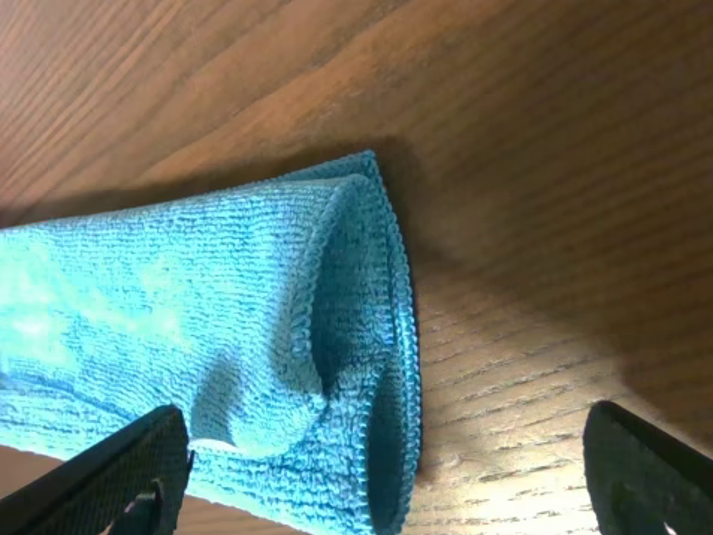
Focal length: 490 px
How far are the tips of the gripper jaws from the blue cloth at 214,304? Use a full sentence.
From the fingertips, the distance to the blue cloth at 214,304 comes to 81 mm.

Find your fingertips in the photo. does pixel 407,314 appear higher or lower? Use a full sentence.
In the photo, pixel 407,314 appears higher than the fingertips.

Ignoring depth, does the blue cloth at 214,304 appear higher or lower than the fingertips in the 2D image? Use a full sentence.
The blue cloth at 214,304 is higher in the 2D image.

